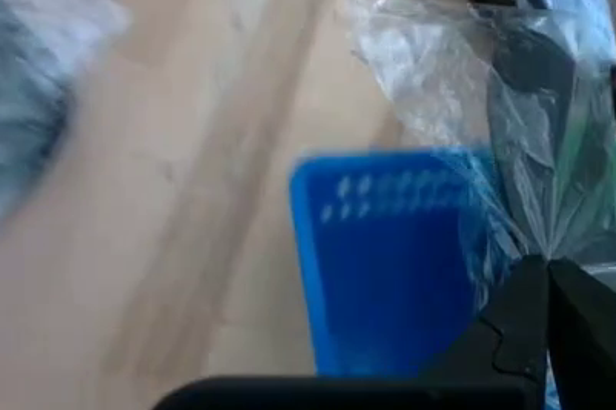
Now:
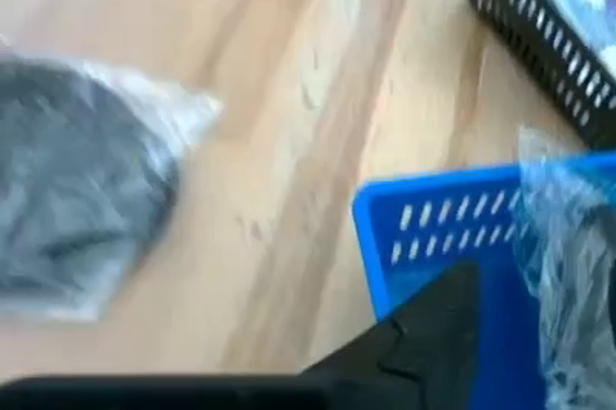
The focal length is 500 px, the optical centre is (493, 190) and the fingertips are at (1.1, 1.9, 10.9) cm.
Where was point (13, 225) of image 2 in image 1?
out of view
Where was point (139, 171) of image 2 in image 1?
[19, 90]
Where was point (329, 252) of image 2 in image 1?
[252, 200]
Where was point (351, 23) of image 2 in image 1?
out of view
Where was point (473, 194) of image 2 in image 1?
[415, 169]
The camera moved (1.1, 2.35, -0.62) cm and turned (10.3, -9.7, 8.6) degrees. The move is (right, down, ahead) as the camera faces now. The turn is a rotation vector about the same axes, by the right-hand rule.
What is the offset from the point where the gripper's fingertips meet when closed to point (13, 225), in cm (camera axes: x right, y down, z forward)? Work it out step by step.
Same point in image 1: out of view, so can't triangulate
Depth by eye ~ 14.4 cm
Right of the camera ~ -14.0 cm
Down from the camera ~ 1.0 cm
Offset = (right, down, depth) - fingertips = (-14.0, 1.0, 14.4) - (1.1, 1.9, 10.9) = (-15.1, -0.9, 3.5) cm
Between the fingers? no
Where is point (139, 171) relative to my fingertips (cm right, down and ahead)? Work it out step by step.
Same point in image 1: (19, 90)
Lens distortion: small
Corrected for the turn = (19, 90) rotated by (-10.3, 9.7, -8.6) degrees = (159, 244)
Shift in y = 244 - 171 = 73 px
Pixels from centre = 244 - 190 = 54 px
Depth = (focal length * move down - pixels from centre * move ahead) / shift = (500 * 2.35 - 54 * (-0.62)) / 73 = (1175 - (-33.48)) / 73 = 1208.48 / 73 = 16.6 cm
Right of the camera ~ -11.9 cm
Down from the camera ~ -0.6 cm
Offset = (right, down, depth) - fingertips = (-11.9, -0.6, 16.6) - (1.1, 1.9, 10.9) = (-13.0, -2.5, 5.7) cm
Between the fingers? no
